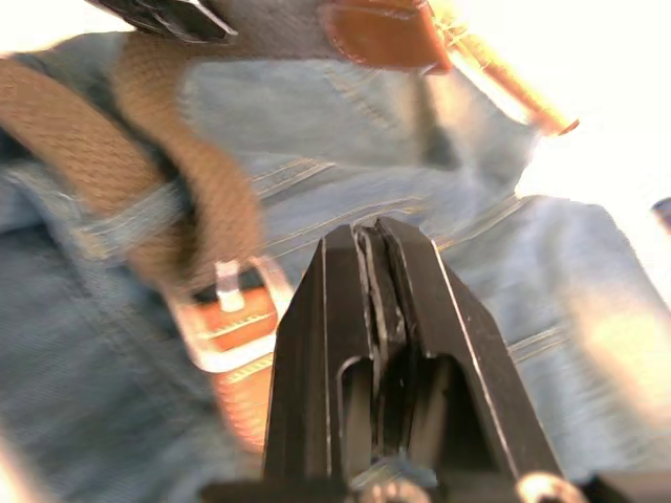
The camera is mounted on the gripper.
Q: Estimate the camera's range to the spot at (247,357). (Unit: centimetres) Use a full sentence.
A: In camera coordinates, the spot at (247,357) has a depth of 14.6cm.
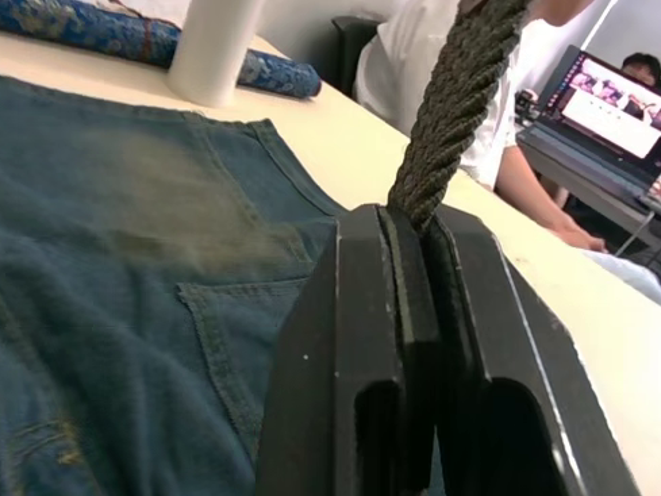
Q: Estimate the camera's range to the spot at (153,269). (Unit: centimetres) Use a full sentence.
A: In camera coordinates, the spot at (153,269) has a depth of 28.8cm.
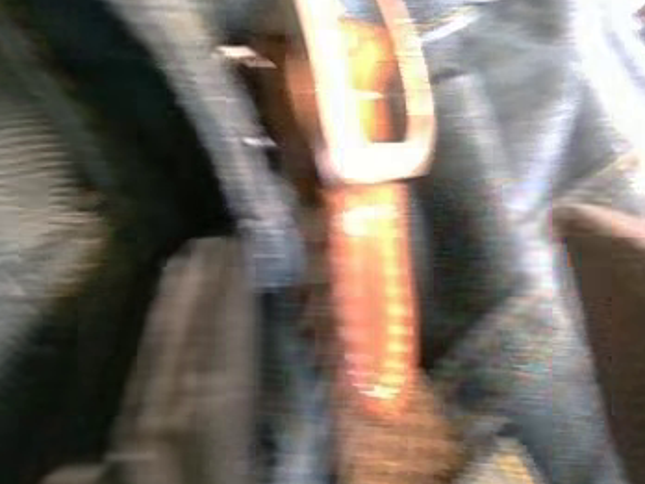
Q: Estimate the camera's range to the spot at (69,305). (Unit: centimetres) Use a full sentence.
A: In camera coordinates, the spot at (69,305) has a depth of 8.2cm.
